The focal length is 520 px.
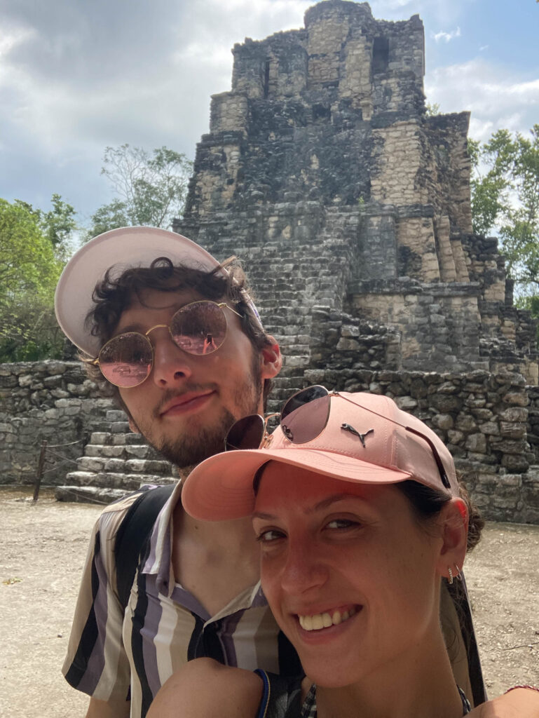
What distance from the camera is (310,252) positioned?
1089 centimetres

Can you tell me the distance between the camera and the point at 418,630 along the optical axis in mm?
920

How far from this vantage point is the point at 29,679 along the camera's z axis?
8.54 feet

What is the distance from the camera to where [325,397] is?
1042 millimetres

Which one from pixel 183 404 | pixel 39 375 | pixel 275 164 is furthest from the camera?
pixel 275 164

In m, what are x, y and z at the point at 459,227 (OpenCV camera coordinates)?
(5.94, -4.11, 16.31)

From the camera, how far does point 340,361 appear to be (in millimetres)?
7090

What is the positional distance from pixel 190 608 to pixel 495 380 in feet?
18.6

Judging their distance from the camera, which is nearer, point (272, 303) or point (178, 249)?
point (178, 249)

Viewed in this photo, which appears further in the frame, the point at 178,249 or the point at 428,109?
the point at 428,109

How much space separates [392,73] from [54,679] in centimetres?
1862

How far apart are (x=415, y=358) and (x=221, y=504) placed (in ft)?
29.1

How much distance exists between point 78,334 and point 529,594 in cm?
347

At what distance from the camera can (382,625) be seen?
89 centimetres

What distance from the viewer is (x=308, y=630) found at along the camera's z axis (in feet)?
3.06

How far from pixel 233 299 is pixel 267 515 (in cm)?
74

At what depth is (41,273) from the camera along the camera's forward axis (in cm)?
1625

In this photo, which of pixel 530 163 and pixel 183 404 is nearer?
pixel 183 404

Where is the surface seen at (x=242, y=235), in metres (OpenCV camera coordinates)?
(-0.62, -2.87, 12.16)

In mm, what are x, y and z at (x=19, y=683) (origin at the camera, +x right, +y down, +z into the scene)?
(-1224, 1593, 2557)

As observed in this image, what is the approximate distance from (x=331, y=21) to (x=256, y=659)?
71.1ft

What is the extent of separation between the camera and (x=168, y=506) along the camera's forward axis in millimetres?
1343

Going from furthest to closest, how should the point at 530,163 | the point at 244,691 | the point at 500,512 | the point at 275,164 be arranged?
the point at 530,163 > the point at 275,164 > the point at 500,512 > the point at 244,691
